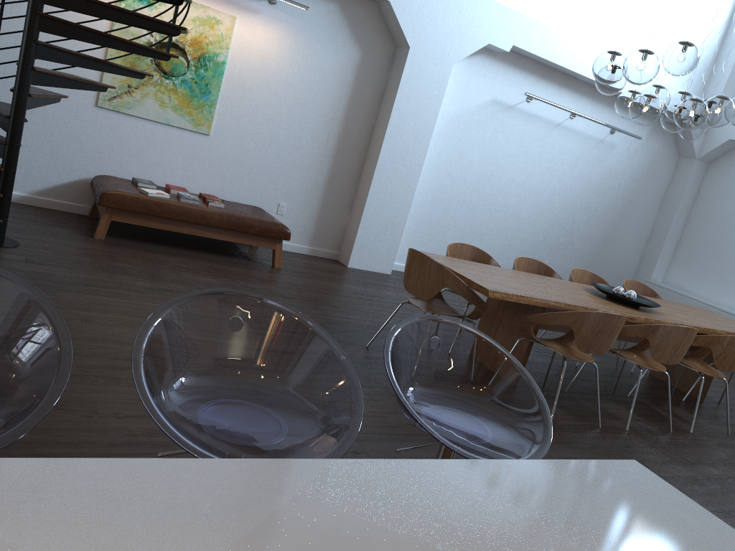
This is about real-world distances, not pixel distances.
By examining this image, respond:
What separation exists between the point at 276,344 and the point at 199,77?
5.42 m

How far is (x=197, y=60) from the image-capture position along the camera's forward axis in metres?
6.31

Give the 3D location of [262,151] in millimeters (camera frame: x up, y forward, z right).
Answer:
(1347, 6887, -1138)

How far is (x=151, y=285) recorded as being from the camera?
15.6 feet

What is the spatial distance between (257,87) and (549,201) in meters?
4.42

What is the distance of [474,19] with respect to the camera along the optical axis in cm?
718

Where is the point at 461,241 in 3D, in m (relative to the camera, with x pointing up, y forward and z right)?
(0.45, 8.44, 1.24)

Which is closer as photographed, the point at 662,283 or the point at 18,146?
the point at 18,146

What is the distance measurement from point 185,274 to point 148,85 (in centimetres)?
214

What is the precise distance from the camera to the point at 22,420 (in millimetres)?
1107

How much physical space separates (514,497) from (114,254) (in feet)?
15.3

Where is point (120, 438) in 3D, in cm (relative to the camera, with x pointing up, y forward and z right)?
(-68, 267, -104)

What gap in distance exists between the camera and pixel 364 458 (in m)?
3.09

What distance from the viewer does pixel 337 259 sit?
7.69 m

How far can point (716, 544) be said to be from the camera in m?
1.33

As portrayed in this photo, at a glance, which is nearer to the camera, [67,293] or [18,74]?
[67,293]

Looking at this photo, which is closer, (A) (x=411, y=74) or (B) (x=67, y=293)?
(B) (x=67, y=293)

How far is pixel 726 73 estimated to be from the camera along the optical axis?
931cm

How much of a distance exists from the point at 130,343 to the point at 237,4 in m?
4.09

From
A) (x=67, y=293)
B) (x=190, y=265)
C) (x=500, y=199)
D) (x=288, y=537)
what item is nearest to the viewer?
(x=288, y=537)

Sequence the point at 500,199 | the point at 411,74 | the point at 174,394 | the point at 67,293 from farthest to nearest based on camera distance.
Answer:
the point at 500,199
the point at 411,74
the point at 67,293
the point at 174,394

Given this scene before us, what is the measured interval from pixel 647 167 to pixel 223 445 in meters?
9.59

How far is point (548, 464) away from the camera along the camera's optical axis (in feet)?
4.88
